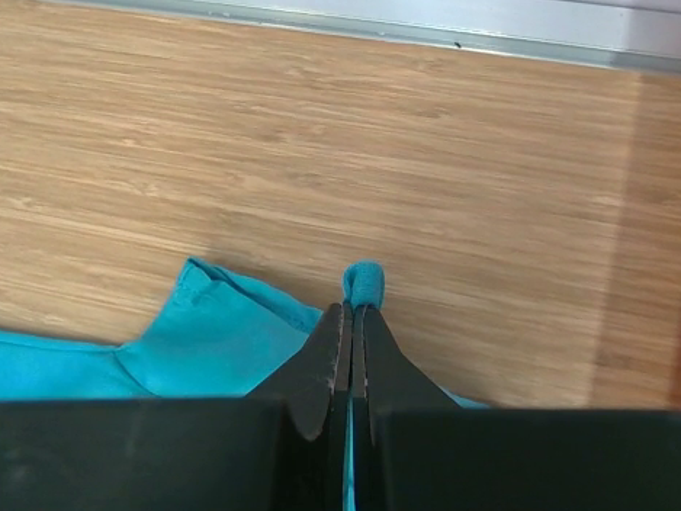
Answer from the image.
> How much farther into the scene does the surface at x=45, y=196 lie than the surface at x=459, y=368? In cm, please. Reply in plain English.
Relative to the surface at x=459, y=368, the surface at x=45, y=196 is further back by 4.6 centimeters.
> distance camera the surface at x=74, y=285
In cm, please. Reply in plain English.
Along the camera's viewing axis, the surface at x=74, y=285 is 26.8 centimeters out.
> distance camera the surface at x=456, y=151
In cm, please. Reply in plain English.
Seen from the camera, the surface at x=456, y=151 lies at a depth of 24.2 centimeters.
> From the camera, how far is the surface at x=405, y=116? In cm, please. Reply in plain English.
The depth of the surface at x=405, y=116 is 24.8 centimeters.
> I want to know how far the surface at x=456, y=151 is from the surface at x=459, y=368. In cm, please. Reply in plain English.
Going straight from the surface at x=456, y=151 to the surface at x=459, y=368 covers 9.1 centimeters.
